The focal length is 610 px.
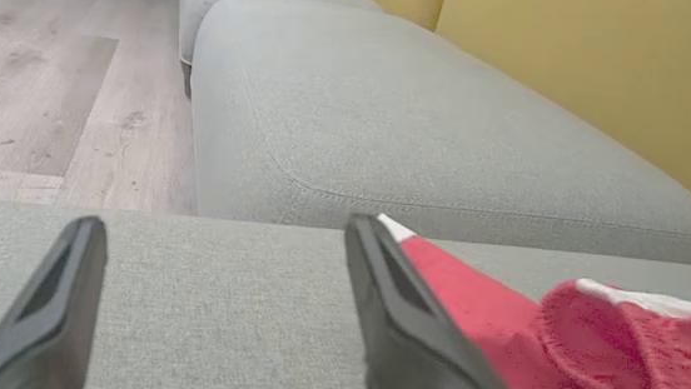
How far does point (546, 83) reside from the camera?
122.4 cm

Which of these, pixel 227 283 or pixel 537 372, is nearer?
pixel 537 372

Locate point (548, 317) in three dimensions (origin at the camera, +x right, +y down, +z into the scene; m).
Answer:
(0.081, 0.050, 0.270)

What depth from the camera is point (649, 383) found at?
9.72 inches

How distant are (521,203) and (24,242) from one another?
19.44 inches

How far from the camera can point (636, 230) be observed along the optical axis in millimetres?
703

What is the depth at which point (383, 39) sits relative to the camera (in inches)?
48.37

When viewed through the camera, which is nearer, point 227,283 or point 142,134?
point 227,283

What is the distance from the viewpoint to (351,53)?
105.2 cm

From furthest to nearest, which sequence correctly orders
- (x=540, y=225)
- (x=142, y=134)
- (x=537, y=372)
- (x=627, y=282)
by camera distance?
(x=142, y=134) → (x=540, y=225) → (x=627, y=282) → (x=537, y=372)

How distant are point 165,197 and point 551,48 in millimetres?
785

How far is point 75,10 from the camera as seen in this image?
2502mm

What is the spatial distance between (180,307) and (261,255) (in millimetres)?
87

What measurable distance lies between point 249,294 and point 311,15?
3.510 ft

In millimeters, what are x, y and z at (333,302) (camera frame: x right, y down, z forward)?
(-8, 60, 347)

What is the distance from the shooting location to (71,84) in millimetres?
1668

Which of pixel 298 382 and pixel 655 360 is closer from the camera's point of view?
pixel 655 360

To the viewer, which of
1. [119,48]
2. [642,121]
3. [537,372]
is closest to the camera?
[537,372]

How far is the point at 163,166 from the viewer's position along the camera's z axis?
131.7 cm

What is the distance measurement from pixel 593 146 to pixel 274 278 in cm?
61.8

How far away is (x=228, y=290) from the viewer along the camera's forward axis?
0.332 metres

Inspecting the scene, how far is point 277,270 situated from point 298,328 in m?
0.060

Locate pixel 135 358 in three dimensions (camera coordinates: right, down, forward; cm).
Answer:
(-9.4, 7.4, 26.4)
